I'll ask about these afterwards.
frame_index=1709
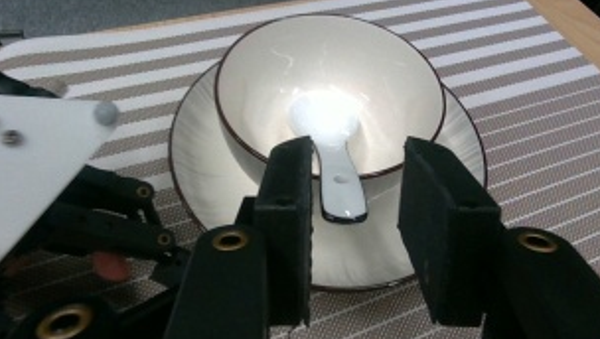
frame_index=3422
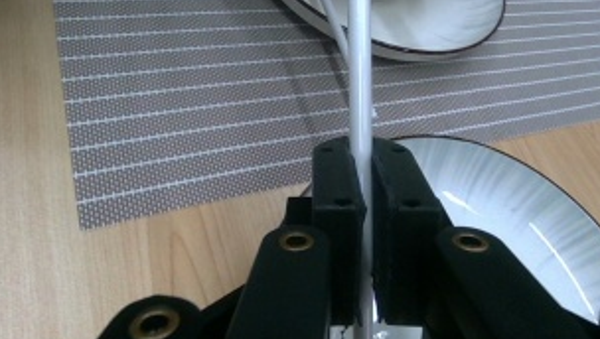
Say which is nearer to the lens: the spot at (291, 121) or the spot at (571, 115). the spot at (291, 121)
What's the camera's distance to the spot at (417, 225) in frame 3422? about 7.3cm
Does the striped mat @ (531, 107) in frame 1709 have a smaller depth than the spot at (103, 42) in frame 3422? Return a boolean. false
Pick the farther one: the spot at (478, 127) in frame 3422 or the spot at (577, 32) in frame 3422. the spot at (577, 32) in frame 3422
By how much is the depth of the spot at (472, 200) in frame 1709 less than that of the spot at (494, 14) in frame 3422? 19.6cm
